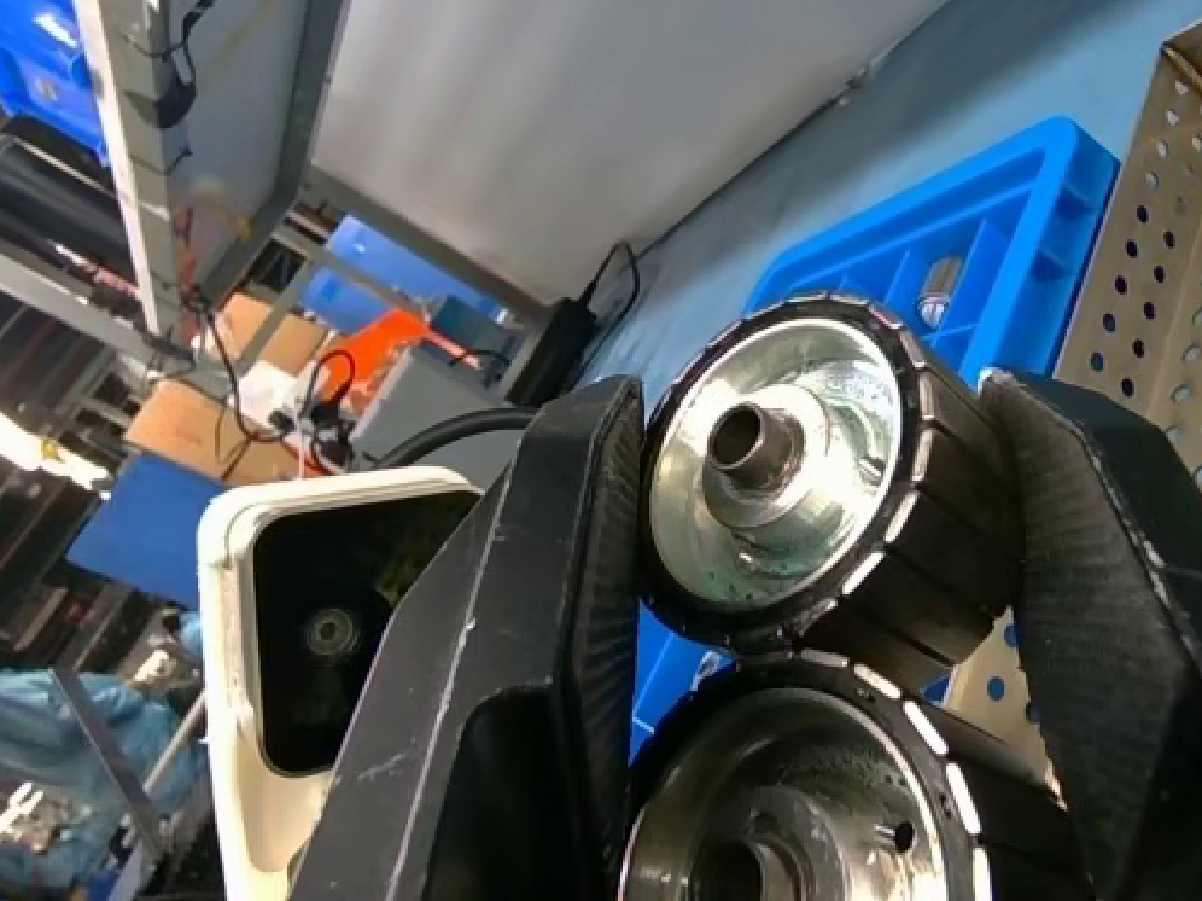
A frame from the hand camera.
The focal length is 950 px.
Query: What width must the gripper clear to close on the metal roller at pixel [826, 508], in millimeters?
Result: 36 mm
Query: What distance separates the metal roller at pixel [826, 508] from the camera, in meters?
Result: 0.083 m
